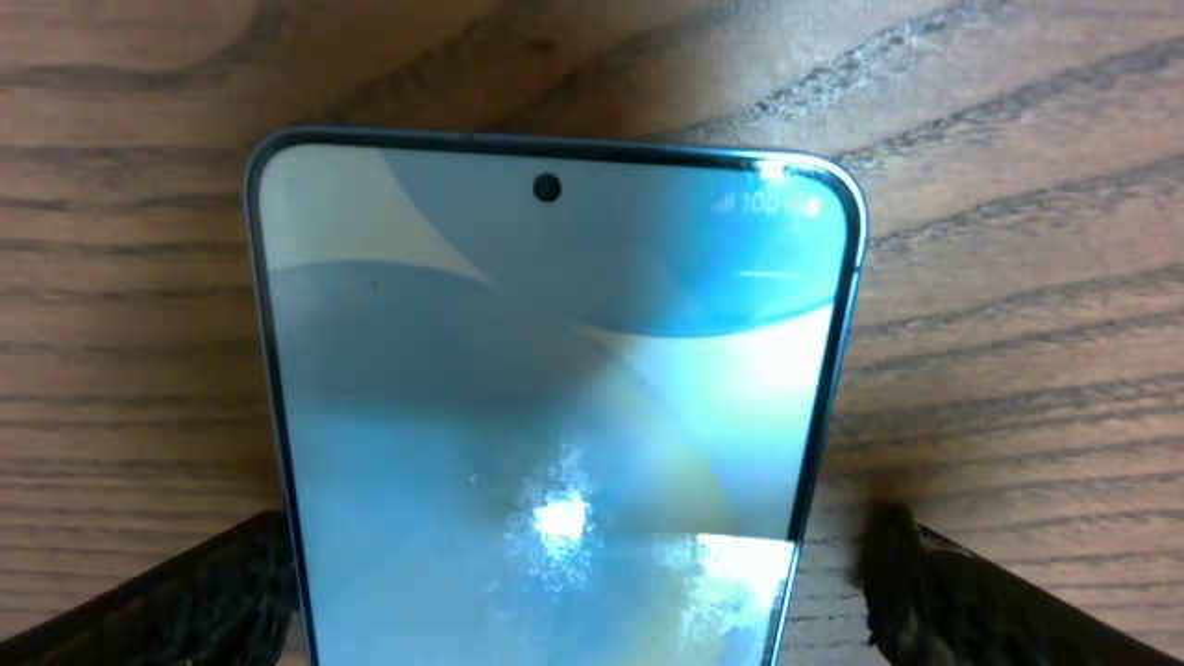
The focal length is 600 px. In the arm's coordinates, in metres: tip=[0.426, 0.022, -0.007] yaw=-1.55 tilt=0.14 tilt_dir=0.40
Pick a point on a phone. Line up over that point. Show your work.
Phone: pixel (557, 306)
Spot straight below the gripper: (588, 546)
Offset right in the image ≈ -0.004 m
Offset up in the image ≈ 0.040 m
Image right, in the arm's axes = (cos(yaw), sin(yaw)) = (cos(-1.55), sin(-1.55)) = (0.021, -1.000)
Image up, in the arm's axes = (-sin(yaw), cos(yaw)) = (1.000, 0.021)
Move = offset right * image right + offset up * image up = -0.004 * (0.021, -1.000) + 0.040 * (1.000, 0.021) = (0.040, 0.005) m
New position = tip + move = (0.426, 0.022) + (0.040, 0.005) = (0.466, 0.027) m
Length of the move = sqrt(0.040^2 + 0.005^2) = 0.040 m
Lined up to begin with (within 0.02 m)? 0.040 >= 0.02, so no
